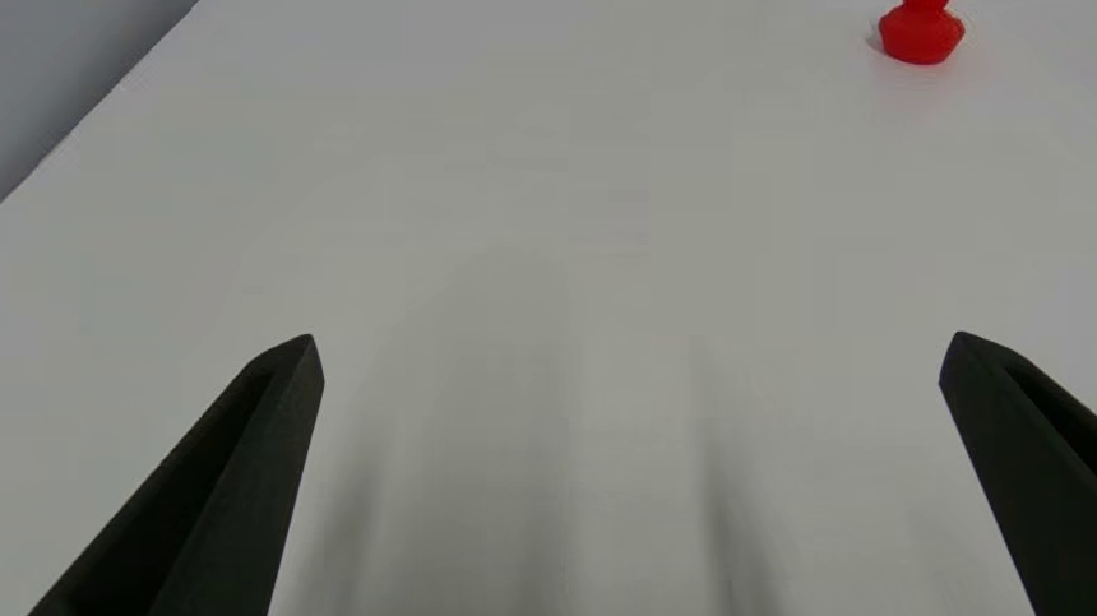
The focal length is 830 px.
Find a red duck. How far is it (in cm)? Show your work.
Location: (919, 21)
Endpoints: (901, 2), (960, 41)
Size in the image = sqrt((960 - 901)^2 + (41 - 2)^2) = 71 px
True size: about 3.9 cm
Distance from the camera = focal length * true size / size in the image = 830 * 3.9 / 71 = 45.6 cm
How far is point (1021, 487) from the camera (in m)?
0.10
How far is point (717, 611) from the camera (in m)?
0.21
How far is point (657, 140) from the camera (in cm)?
39.8
